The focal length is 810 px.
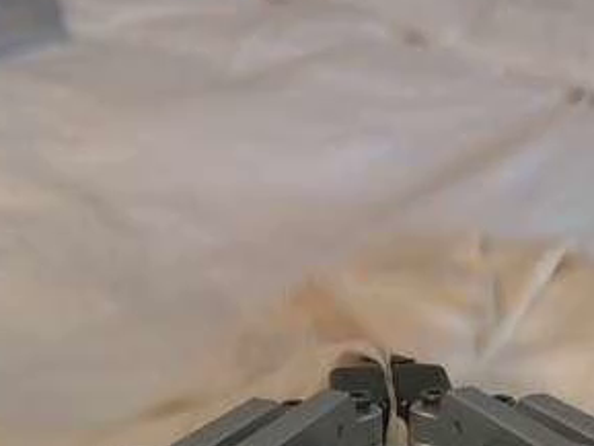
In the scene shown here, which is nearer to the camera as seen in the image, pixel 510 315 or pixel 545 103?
pixel 510 315

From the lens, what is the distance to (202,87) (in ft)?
3.030

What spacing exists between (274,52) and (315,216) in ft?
1.249

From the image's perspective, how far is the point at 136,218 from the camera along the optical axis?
683 millimetres

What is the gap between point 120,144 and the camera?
2.589 feet

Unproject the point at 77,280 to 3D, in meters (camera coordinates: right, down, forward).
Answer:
(-0.160, 0.042, 0.604)

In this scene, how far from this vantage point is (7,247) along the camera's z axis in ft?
2.059

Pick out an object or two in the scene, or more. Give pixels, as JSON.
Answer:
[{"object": "pale cloth", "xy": [297, 370]}]

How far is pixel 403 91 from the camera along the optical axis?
36.53 inches

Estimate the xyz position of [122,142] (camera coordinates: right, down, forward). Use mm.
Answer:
(-168, -78, 793)

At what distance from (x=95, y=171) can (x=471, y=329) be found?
1.256 feet

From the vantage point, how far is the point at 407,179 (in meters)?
0.756

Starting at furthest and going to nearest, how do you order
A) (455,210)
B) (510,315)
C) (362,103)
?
(362,103) → (455,210) → (510,315)

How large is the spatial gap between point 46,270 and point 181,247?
0.105 metres

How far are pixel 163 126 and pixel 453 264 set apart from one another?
1.158 feet

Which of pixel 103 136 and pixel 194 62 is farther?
pixel 194 62

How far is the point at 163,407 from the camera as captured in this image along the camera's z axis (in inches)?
19.33

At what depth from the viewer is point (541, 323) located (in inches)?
21.28
